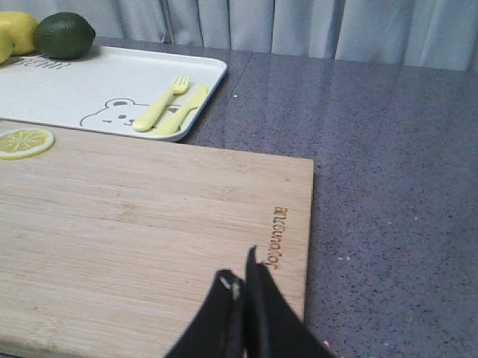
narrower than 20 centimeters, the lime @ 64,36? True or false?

True

